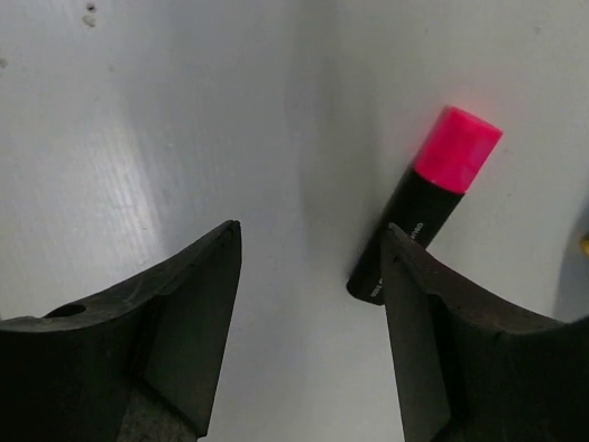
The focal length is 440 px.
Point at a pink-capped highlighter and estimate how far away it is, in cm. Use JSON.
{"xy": [460, 141], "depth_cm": 18.5}
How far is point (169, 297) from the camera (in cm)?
8.4
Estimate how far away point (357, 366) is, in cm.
25.7
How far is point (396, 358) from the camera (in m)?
0.118
